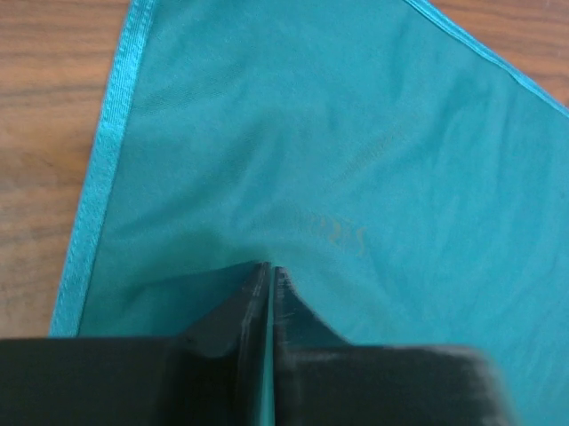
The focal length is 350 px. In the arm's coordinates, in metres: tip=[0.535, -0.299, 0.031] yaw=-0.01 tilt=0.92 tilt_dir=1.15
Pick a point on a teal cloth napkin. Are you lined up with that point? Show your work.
Teal cloth napkin: pixel (355, 133)
Going straight down, the gripper lands at: (262, 269)
Error right in the image ~ 0.049 m
Error up in the image ~ 0.065 m
Image right, in the arm's axes = (cos(yaw), sin(yaw)) = (cos(-0.01), sin(-0.01)) = (1.000, -0.010)
Image up, in the arm's axes = (-sin(yaw), cos(yaw)) = (0.010, 1.000)
Move = error right * image right + error up * image up = 0.049 * (1.000, -0.010) + 0.065 * (0.010, 1.000) = (0.050, 0.065) m
Target = tip + move = (0.535, -0.299) + (0.050, 0.065) = (0.585, -0.234) m
Length of the move = sqrt(0.050**2 + 0.065**2) = 0.082 m
Lined up (within 0.02 m)? 0.082 >= 0.02, so no
